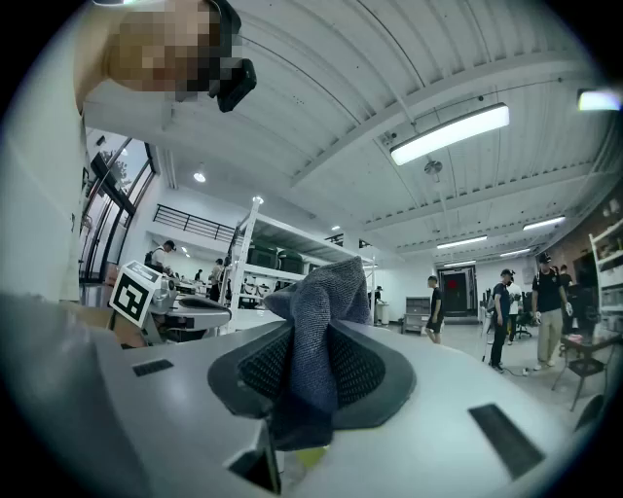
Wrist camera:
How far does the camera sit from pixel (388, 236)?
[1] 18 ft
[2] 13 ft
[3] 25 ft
2
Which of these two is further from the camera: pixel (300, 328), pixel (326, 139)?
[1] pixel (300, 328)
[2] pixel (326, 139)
2
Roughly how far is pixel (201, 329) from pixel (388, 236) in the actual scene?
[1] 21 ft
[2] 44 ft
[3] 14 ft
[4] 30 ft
3
